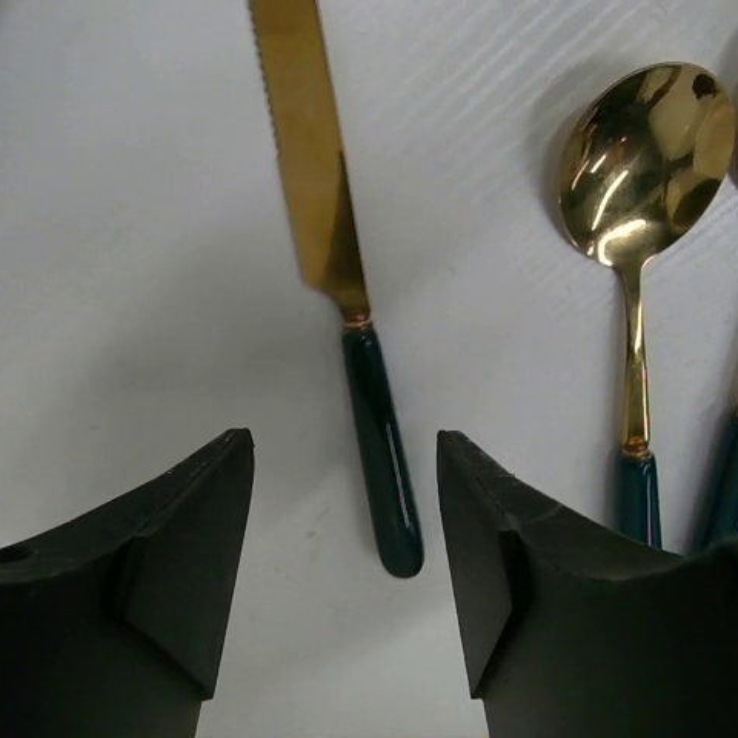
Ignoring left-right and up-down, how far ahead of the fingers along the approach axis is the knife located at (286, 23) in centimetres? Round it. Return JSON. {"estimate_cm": 6}
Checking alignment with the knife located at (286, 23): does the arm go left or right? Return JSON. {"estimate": "left"}
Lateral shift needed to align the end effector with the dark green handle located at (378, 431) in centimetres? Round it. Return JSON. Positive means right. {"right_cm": 1}
